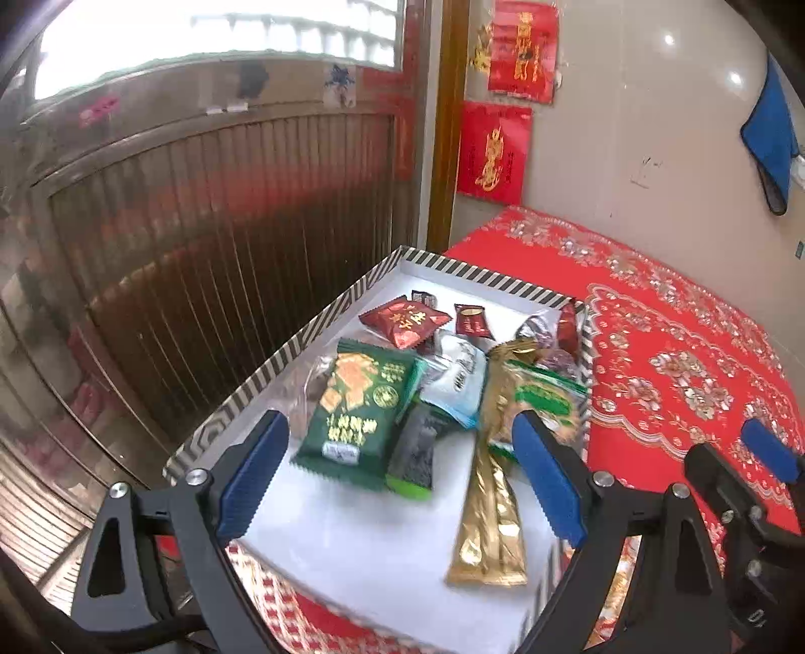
Which is the more compact object in reality, the red packet @ (496, 133) or the green cracker packet @ (373, 382)?
the green cracker packet
Tell me whether the red packet @ (496, 133) is left or right of the green cracker packet @ (373, 382) in the image.
right
What depth direction, closer to the camera or farther from it, takes the green cracker packet @ (373, 382) to the red packet @ (496, 133)?
farther
Quick one: is the gold packet @ (490, 550) farther from the lens than the red packet @ (496, 133), or closer?
closer
Up or down in the image: which way must the gold packet @ (490, 550) move to reach the green cracker packet @ (373, 382)?
up
